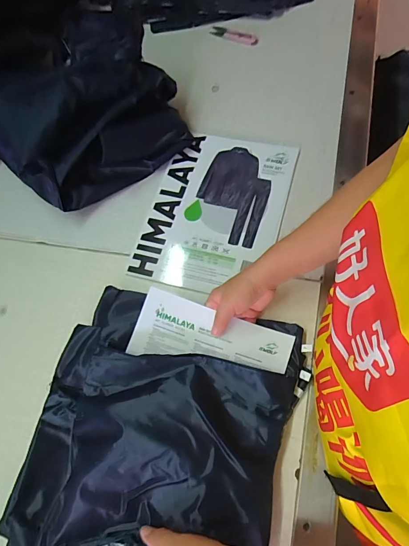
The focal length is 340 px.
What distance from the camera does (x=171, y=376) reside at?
44.0 cm

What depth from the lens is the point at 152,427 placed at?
395 mm

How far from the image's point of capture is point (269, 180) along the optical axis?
57.7 cm

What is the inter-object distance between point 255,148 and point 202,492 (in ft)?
1.74

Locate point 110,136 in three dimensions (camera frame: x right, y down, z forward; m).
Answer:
(-0.134, -0.199, 0.578)

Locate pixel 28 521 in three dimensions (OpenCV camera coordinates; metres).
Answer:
(-0.204, 0.297, 0.395)

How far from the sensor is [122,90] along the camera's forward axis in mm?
573

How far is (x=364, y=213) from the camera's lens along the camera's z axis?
0.27 meters

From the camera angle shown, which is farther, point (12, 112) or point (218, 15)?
point (218, 15)

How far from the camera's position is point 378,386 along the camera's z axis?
8.35 inches

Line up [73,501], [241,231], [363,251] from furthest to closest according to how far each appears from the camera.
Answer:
[241,231] > [73,501] > [363,251]

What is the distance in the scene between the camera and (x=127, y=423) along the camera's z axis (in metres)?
0.40

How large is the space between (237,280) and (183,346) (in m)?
0.12

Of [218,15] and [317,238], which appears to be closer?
[317,238]

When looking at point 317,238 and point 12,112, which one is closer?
point 317,238

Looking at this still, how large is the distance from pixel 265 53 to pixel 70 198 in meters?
0.47

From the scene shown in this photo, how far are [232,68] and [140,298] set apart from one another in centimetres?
49.2

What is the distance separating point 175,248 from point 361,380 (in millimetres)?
371

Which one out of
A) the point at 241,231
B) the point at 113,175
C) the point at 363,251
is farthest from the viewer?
the point at 113,175

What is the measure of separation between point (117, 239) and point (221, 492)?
398 mm

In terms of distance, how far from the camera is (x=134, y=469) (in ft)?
1.23

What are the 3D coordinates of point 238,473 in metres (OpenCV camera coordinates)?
(0.041, 0.236, 0.364)

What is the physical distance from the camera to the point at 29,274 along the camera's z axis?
58.1 centimetres
